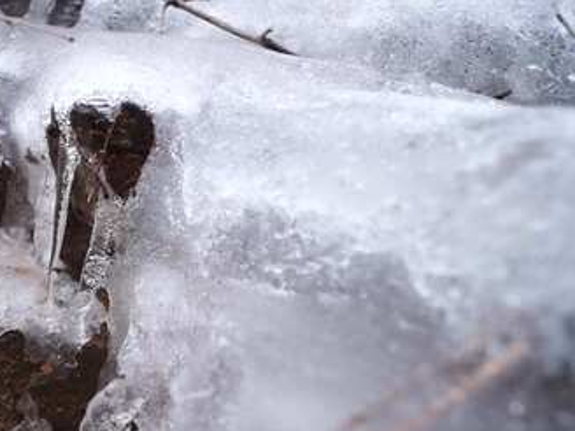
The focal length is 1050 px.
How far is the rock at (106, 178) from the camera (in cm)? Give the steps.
Edge pixels: (76, 105), (80, 278)
True span ≈ 10.7 cm
Span in pixels = √((80 − 76)² + (278 − 105)²) = 173 px
Distance from the camera = focal length × true span / span in pixels = 1050 × 10.7 / 173 = 64.9 cm
